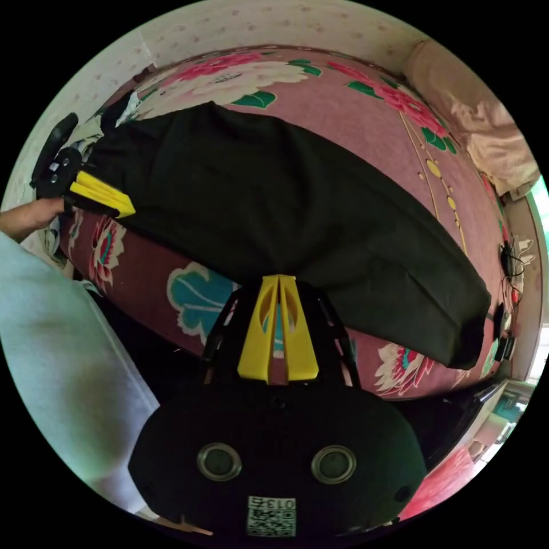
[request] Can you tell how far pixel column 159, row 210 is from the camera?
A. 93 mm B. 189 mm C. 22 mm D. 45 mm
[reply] B.
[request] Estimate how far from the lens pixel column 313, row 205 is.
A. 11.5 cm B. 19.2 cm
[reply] B.
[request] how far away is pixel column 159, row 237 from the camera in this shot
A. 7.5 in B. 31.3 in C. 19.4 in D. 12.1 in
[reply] A.
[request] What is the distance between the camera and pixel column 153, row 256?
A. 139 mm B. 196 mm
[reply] B.
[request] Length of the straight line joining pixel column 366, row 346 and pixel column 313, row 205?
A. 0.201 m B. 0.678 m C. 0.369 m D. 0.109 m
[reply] A.
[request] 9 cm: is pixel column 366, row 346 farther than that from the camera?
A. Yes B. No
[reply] A.
